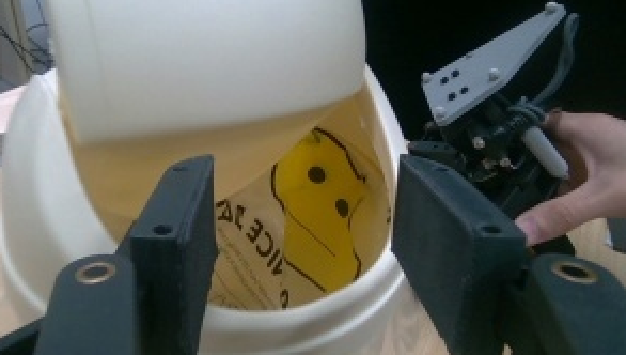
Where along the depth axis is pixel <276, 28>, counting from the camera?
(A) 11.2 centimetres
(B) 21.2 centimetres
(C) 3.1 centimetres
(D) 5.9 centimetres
(A)
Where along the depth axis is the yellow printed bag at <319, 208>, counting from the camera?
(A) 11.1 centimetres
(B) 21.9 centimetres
(B)
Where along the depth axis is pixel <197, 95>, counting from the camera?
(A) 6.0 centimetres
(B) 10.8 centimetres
(B)
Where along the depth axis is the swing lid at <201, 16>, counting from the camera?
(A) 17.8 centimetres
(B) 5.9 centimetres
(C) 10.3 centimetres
(C)
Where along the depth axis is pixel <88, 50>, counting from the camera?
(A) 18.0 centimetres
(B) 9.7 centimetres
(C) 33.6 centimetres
(B)
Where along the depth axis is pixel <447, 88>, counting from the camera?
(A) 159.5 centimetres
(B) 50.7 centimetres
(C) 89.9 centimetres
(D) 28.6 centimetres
(D)
